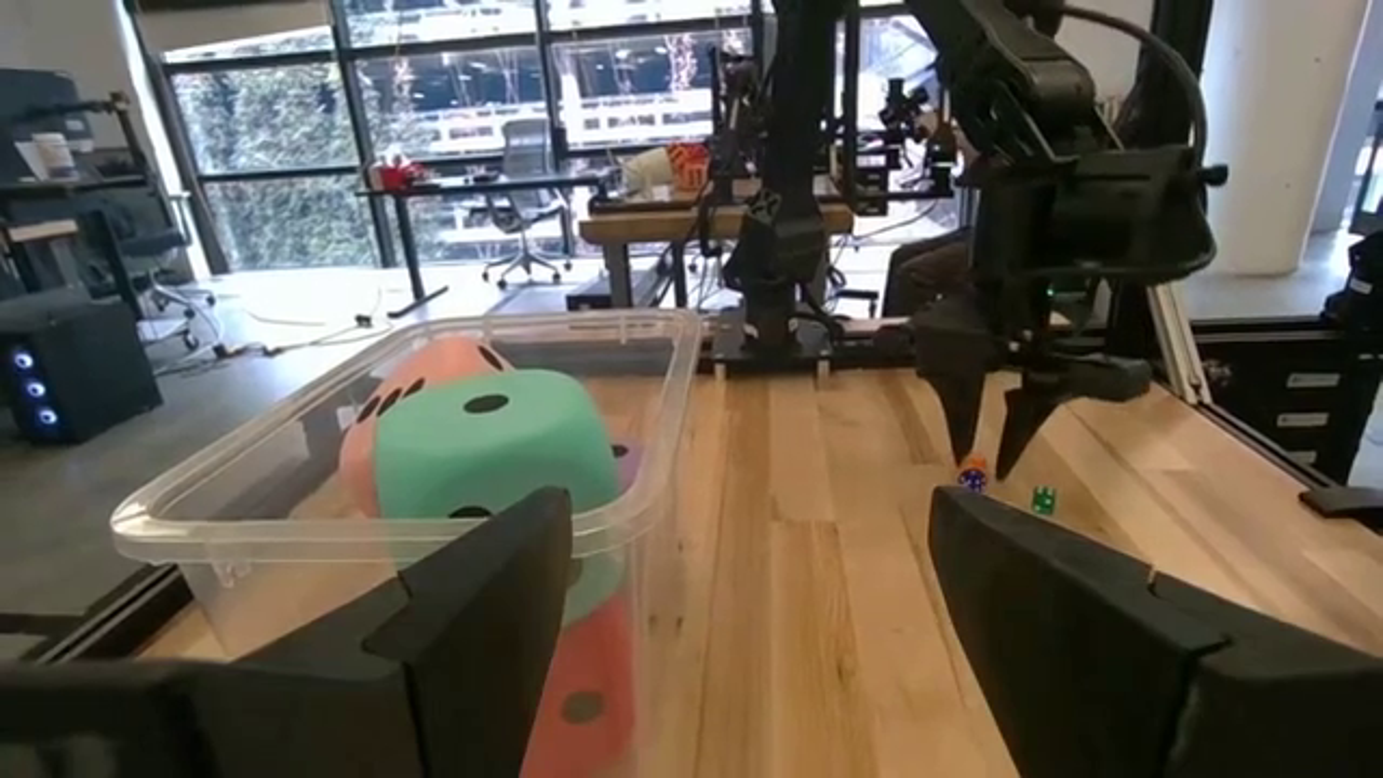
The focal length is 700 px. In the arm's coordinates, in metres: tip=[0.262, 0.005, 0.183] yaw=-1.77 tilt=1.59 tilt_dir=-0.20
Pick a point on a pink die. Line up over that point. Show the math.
Pink die: pixel (454, 357)
Where the gripper would land: below the picture
Error right in the picture ~ -0.125 m
Error up in the picture ~ 0.209 m
Picture right, in the arm's axes = (cos(yaw), sin(yaw)) = (cos(-1.77), sin(-1.77)) = (-0.198, -0.980)
Picture up, in the arm's axes = (-sin(yaw), cos(yaw)) = (0.980, -0.198)
Move = error right * picture right + error up * picture up = -0.125 * (-0.198, -0.980) + 0.209 * (0.980, -0.198) = (0.230, 0.081) m
Goal = tip + move = (0.262, 0.005) + (0.230, 0.081) = (0.492, 0.086) m
Distance to move = sqrt(0.230**2 + 0.081**2) = 0.244 m
Lined up already (within 0.02 m)? 0.244 >= 0.02, so no
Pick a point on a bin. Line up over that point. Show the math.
Bin: pixel (256, 489)
Where the gripper would land: below the picture
Error right in the picture ~ -0.193 m
Error up in the picture ~ 0.152 m
Picture right, in the arm's axes = (cos(yaw), sin(yaw)) = (cos(-1.77), sin(-1.77)) = (-0.198, -0.980)
Picture up, in the arm's axes = (-sin(yaw), cos(yaw)) = (0.980, -0.198)
Move = error right * picture right + error up * picture up = -0.193 * (-0.198, -0.980) + 0.152 * (0.980, -0.198) = (0.187, 0.159) m
Goal = tip + move = (0.262, 0.005) + (0.187, 0.159) = (0.449, 0.164) m
Distance to move = sqrt(0.187**2 + 0.159**2) = 0.245 m
Lined up already (within 0.02 m)? 0.245 >= 0.02, so no
